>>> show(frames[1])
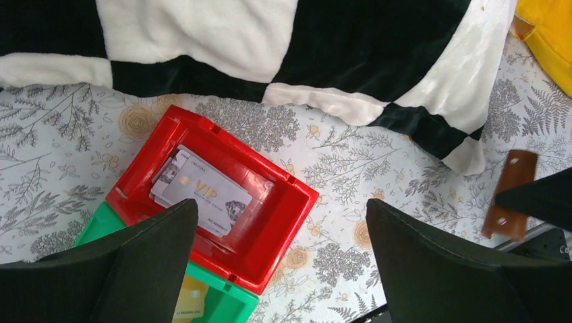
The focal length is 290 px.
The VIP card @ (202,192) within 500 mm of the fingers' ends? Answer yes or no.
Yes.
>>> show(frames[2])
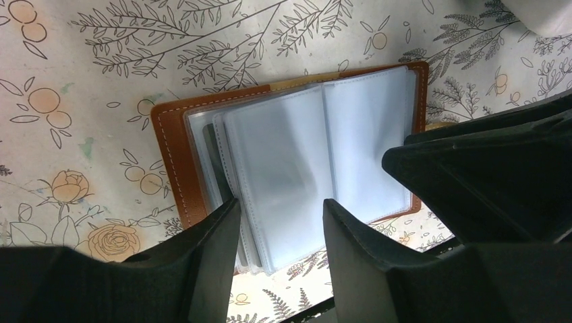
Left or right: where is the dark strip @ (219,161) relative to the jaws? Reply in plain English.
Hmm, left.
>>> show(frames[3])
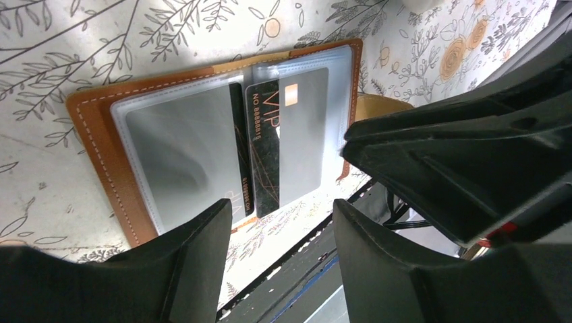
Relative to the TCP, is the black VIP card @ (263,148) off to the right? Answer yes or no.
No.
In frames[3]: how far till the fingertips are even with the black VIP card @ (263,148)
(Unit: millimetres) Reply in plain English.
That'd be 27 mm.
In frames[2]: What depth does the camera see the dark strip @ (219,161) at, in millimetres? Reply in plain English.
Roughly 152 mm from the viewpoint.
